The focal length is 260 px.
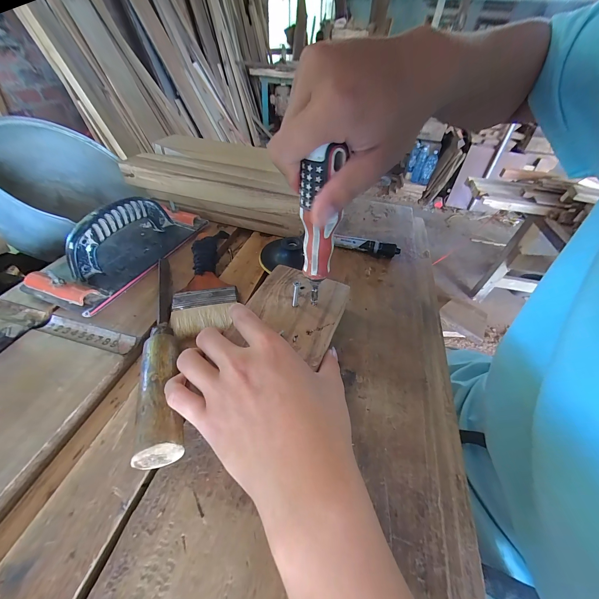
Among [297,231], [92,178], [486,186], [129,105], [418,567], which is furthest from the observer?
[129,105]

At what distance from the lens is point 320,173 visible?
0.547ft

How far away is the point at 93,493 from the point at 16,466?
0.212 feet

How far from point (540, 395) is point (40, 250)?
72.2cm

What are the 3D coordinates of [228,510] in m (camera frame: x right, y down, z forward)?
(-0.048, 0.144, 0.174)

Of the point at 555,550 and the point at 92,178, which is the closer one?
the point at 555,550

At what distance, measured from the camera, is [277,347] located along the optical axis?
17.5cm

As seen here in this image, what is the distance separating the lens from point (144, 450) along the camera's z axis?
16.0cm

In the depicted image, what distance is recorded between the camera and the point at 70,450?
0.210 metres

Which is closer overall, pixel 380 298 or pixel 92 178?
pixel 380 298

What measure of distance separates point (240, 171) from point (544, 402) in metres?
0.473

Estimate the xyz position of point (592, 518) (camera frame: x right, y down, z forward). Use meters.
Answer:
(0.208, 0.155, 0.181)

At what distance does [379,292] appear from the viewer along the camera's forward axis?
1.098ft

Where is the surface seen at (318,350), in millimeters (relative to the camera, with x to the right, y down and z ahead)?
(17, 45, 223)

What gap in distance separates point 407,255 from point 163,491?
0.398 meters

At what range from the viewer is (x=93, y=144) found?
0.504 metres

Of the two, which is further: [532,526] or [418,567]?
[532,526]

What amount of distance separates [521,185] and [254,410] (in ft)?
5.047

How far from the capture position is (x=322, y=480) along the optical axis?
0.123 m

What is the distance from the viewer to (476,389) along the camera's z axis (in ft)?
1.160

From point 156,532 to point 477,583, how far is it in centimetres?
21.2

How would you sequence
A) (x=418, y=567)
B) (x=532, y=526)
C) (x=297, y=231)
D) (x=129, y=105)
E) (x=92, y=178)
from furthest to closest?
(x=129, y=105) > (x=92, y=178) > (x=297, y=231) > (x=532, y=526) > (x=418, y=567)

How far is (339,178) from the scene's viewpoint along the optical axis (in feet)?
0.526
